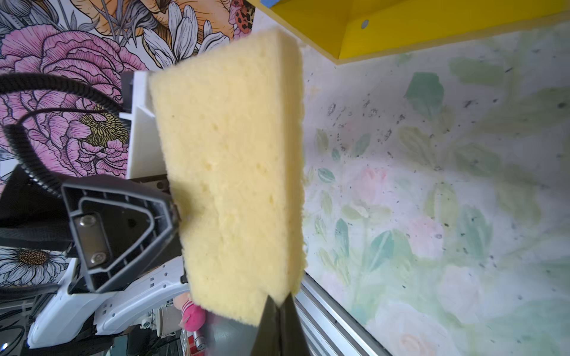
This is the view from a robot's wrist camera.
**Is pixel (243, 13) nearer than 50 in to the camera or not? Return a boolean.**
true

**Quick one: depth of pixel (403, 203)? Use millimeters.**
219 mm

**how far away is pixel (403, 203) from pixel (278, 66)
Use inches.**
8.3 in

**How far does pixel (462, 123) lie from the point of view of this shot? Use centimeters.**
18.3 cm

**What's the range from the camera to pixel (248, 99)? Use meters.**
0.072 m

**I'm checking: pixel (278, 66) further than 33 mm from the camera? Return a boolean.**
true

